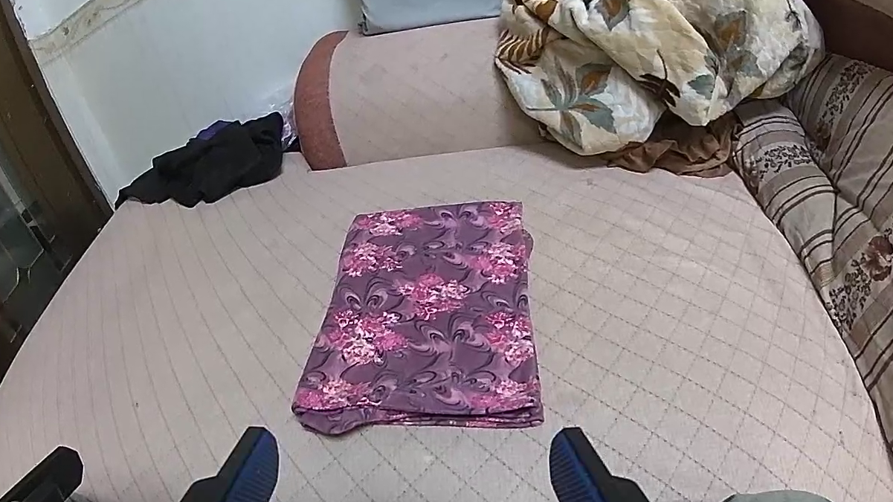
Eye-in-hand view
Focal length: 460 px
<question>The pink-and-purple patterned garment — how wide is it in reality? Measure in millimetres.</question>
<answer>From the image, the width of the pink-and-purple patterned garment is estimated at 203 mm.</answer>
<question>Distance of the cream floral cloth near (x=701, y=31) relative to the pink-and-purple patterned garment near (x=424, y=337)? Measure in millimetres.</question>
<answer>The distance separating the pink-and-purple patterned garment near (x=424, y=337) and the cream floral cloth near (x=701, y=31) is roughly 590 mm.</answer>
<question>What distance separates the cream floral cloth near (x=701, y=31) from the camera? Measure in millimetres.</question>
<answer>The camera is separated from the cream floral cloth near (x=701, y=31) by 473 mm.</answer>
